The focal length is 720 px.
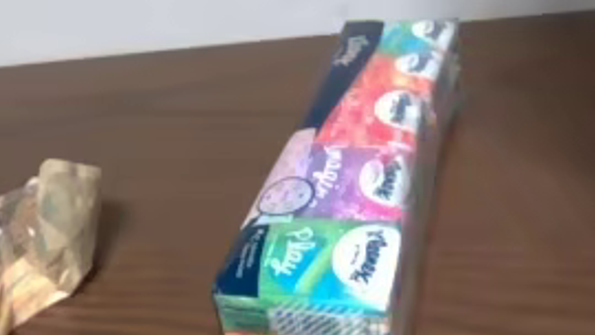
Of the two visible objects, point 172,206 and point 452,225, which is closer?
point 452,225

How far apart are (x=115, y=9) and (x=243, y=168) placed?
0.266m

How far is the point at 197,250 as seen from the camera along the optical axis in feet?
1.291

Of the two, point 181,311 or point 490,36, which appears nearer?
point 181,311

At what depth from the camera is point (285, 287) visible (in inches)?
11.21

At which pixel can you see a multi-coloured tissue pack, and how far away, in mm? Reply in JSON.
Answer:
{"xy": [342, 210], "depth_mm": 314}

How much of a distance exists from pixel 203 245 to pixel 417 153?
12.7cm

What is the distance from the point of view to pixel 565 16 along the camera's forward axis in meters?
0.584

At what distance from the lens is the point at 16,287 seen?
351 mm

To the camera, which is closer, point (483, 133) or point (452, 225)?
point (452, 225)

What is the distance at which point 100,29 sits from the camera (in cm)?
65.2

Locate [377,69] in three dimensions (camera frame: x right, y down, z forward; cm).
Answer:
(4.2, -5.4, 41.2)

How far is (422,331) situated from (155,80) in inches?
13.77

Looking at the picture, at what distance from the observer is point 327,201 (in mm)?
320

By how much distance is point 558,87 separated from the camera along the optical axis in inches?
19.54

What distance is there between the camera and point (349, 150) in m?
0.350

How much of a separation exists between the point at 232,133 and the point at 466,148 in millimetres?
155

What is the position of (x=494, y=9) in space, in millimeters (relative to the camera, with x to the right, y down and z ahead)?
(154, -125, 612)
